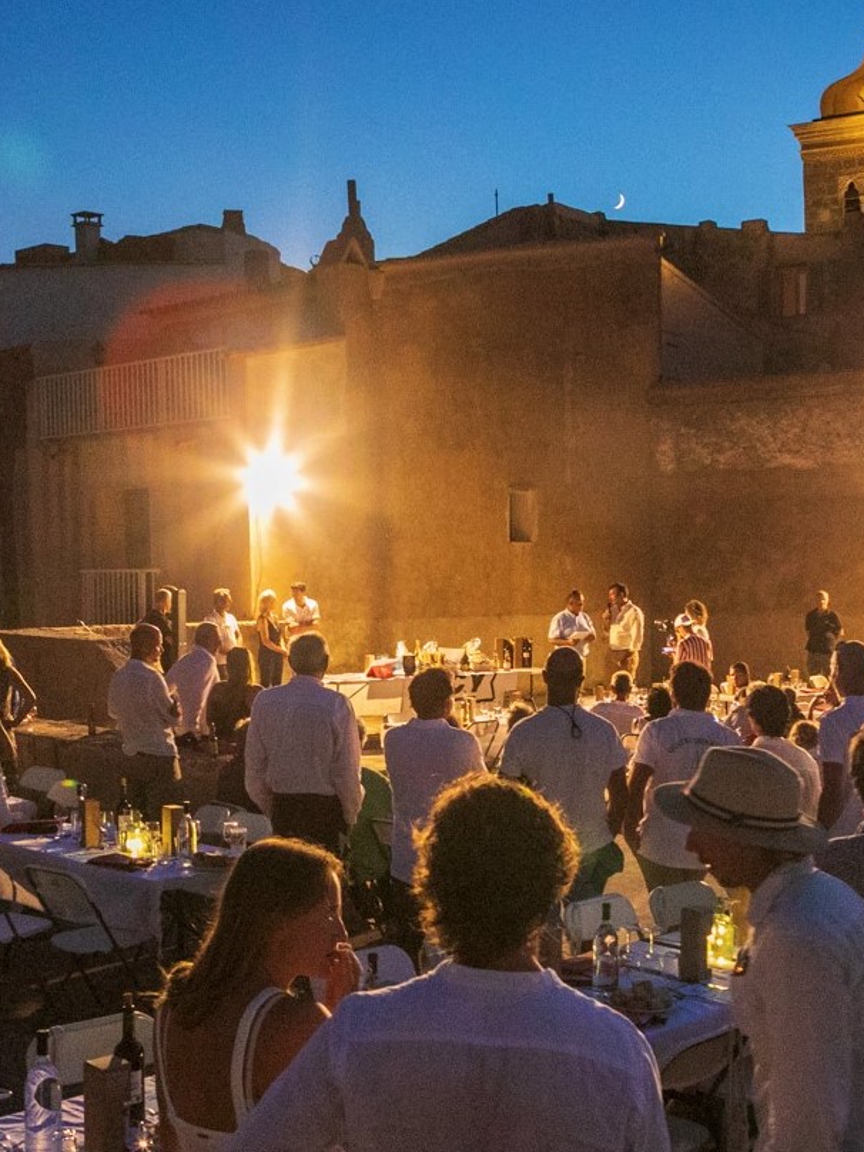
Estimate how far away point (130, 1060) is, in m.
3.906
